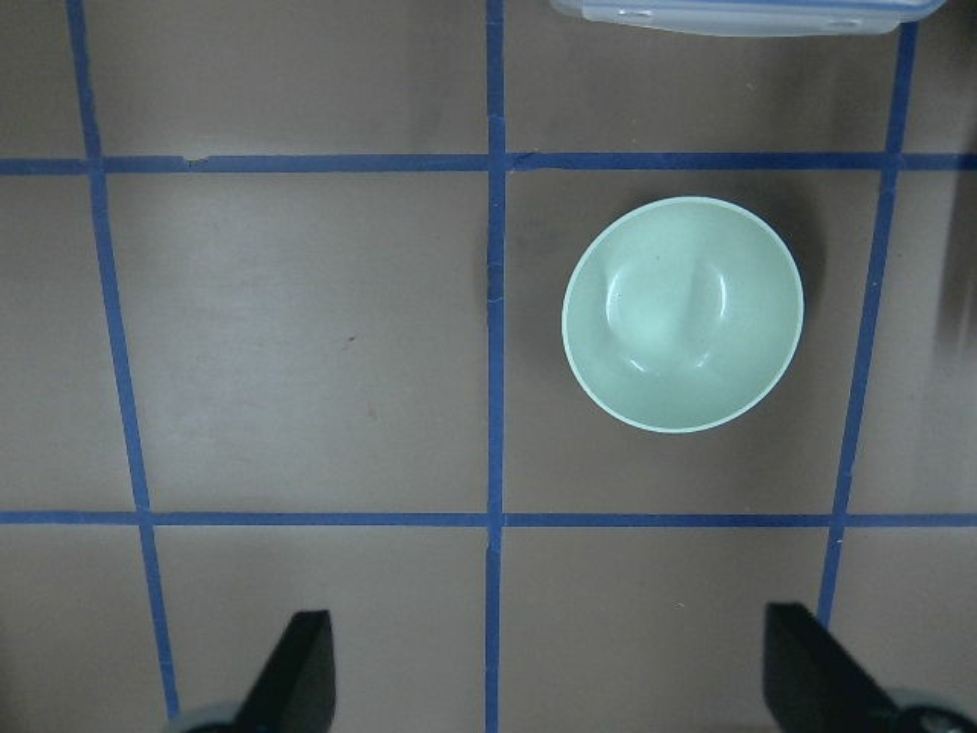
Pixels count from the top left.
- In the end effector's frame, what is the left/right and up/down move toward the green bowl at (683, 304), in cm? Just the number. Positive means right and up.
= [+10.7, +6.4]
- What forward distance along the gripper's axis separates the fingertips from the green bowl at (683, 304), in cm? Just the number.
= 29.4
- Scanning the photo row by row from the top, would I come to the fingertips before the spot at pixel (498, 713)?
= yes
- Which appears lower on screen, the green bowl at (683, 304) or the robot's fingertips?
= the robot's fingertips
